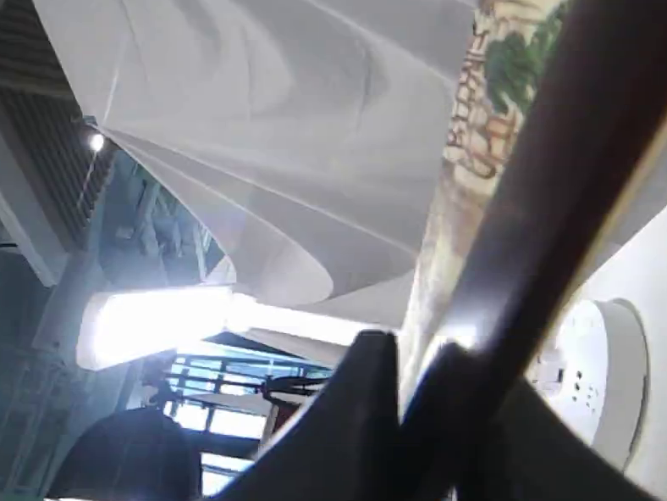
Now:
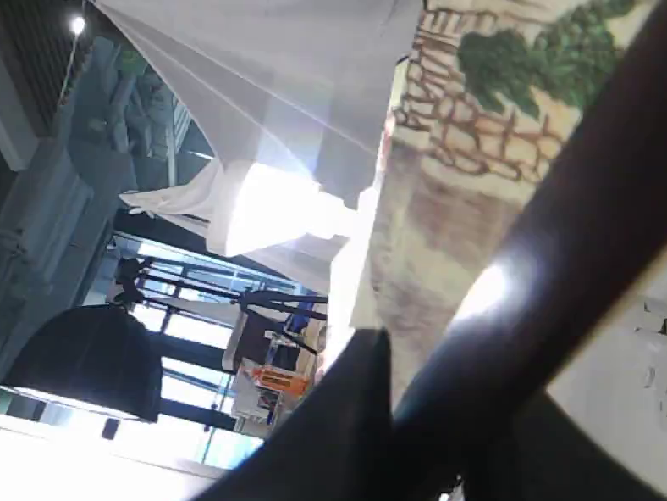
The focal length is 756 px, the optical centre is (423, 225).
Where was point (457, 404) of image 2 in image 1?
on the gripper
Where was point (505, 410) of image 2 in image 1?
on the gripper
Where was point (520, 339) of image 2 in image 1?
on the gripper
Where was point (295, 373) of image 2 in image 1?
hidden
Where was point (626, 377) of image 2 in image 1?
hidden
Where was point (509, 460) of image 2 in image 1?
on the gripper
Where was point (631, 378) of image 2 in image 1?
hidden
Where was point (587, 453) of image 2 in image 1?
on the gripper
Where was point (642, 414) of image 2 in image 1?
hidden
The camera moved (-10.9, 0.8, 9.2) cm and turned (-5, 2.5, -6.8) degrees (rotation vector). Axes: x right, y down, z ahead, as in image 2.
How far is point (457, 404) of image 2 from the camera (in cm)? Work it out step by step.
In image 1: it moves with the camera, so can't triangulate
Depth ≈ 8.4 cm
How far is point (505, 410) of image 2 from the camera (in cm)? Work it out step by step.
In image 1: it moves with the camera, so can't triangulate
Depth ≈ 8.1 cm
